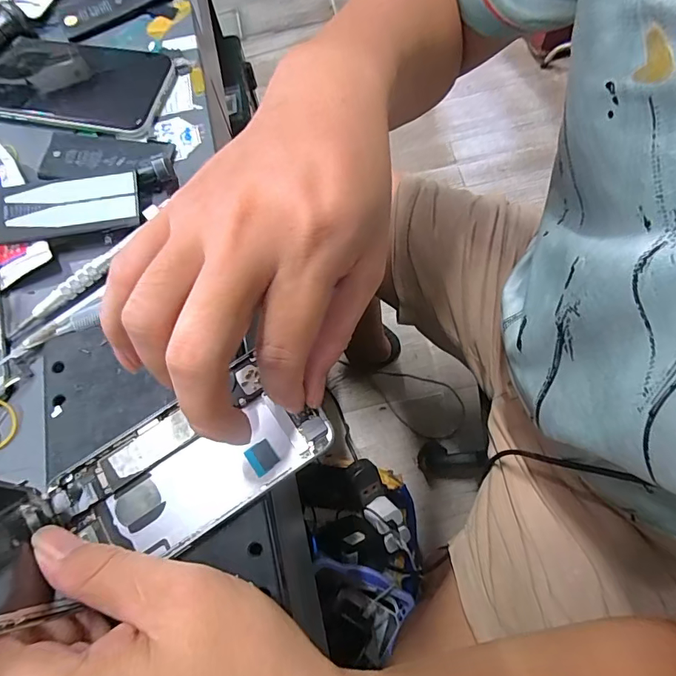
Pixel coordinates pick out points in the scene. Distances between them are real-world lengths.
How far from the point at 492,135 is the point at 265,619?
129.8cm

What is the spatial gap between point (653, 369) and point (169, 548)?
27.9cm

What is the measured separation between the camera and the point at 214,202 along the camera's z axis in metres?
0.164

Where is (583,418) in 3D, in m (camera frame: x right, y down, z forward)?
(0.174, 0.059, 0.311)

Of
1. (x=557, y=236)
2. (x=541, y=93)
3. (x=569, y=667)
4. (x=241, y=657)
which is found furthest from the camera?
(x=541, y=93)

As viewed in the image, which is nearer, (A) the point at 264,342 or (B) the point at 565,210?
(A) the point at 264,342

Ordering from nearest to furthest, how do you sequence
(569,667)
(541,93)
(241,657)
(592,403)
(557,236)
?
(241,657), (569,667), (592,403), (557,236), (541,93)

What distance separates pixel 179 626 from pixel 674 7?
1.070ft

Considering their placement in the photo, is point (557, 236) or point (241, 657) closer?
point (241, 657)

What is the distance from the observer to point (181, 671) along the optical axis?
136mm

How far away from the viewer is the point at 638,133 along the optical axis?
0.244m

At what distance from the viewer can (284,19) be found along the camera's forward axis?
149.3 cm

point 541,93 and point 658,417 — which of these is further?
point 541,93

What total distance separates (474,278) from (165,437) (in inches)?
15.57

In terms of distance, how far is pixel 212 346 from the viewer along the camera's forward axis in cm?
14.7

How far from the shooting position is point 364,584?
60.4 centimetres

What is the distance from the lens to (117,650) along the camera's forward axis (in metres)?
0.137

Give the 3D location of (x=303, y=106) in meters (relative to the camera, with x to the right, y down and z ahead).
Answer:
(-0.014, -0.092, 0.181)

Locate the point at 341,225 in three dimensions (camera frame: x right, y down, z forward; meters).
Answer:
(0.001, -0.039, 0.158)

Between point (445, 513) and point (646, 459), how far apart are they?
682mm

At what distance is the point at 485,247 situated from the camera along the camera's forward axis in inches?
19.78

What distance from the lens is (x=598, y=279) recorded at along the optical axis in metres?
0.283

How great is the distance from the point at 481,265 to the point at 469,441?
1.768 ft
